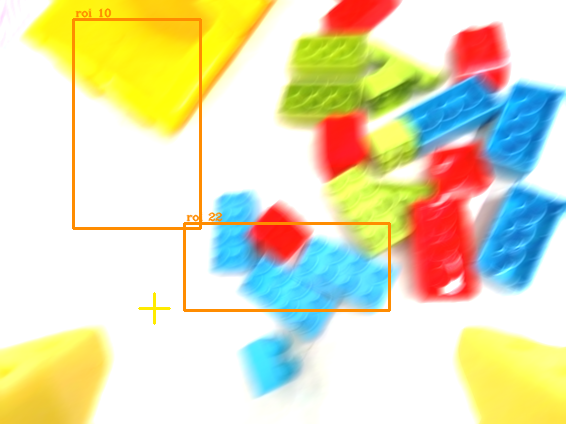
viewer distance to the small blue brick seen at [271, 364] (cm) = 21.9
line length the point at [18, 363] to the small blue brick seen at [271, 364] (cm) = 17.1
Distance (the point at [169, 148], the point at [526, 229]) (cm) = 29.9
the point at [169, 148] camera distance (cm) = 34.0
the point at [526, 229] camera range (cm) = 21.2
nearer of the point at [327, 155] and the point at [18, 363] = point at [18, 363]
